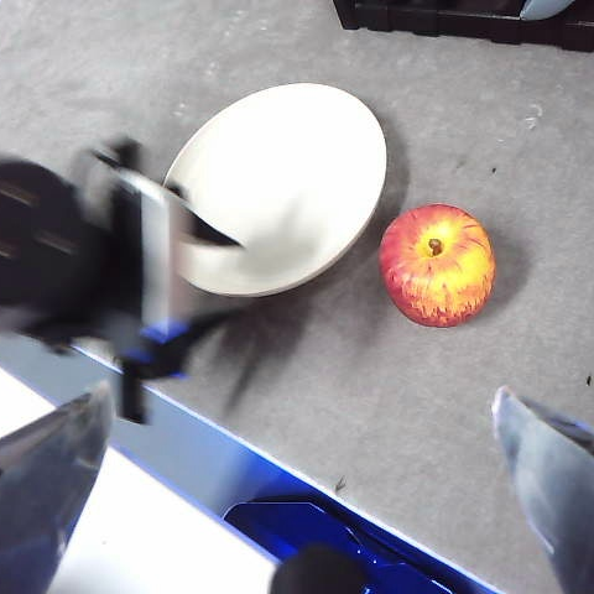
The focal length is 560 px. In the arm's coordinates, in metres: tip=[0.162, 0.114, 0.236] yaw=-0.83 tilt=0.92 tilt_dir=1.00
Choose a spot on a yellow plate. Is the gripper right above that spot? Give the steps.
Yellow plate: at (287, 162)
Where the gripper would land: (428, 524)
Gap right in the picture ≈ -0.092 m
Gap up in the picture ≈ 0.292 m
Picture right, in the arm's axes = (cos(yaw), sin(yaw)) = (cos(-0.83), sin(-0.83)) = (0.675, -0.738)
Picture up, in the arm's axes = (-sin(yaw), cos(yaw)) = (0.738, 0.675)
Move = gap right × picture right + gap up × picture up = -0.092 × (0.675, -0.738) + 0.292 × (0.738, 0.675) = (0.153, 0.265) m
Goal = tip + move = (0.162, 0.114) + (0.153, 0.265) = (0.315, 0.379) m
Length of the move = √(0.153² + 0.265²) = 0.306 m
Lined up (within 0.02 m)? 0.306 ≥ 0.02, so no
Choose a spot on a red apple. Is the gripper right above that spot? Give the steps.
Red apple: at (437, 262)
Where the gripper would land: (428, 524)
Gap right in the picture ≈ 0.027 m
Gap up in the picture ≈ 0.131 m
Picture right, in the arm's axes = (cos(yaw), sin(yaw)) = (cos(-0.83), sin(-0.83)) = (0.675, -0.738)
Picture up, in the arm's axes = (-sin(yaw), cos(yaw)) = (0.738, 0.675)
Move = gap right × picture right + gap up × picture up = 0.027 × (0.675, -0.738) + 0.131 × (0.738, 0.675) = (0.115, 0.068) m
Goal = tip + move = (0.162, 0.114) + (0.115, 0.068) = (0.277, 0.182) m
Length of the move = √(0.115² + 0.068²) = 0.134 m
Lined up (within 0.02 m)? 0.134 ≥ 0.02, so no
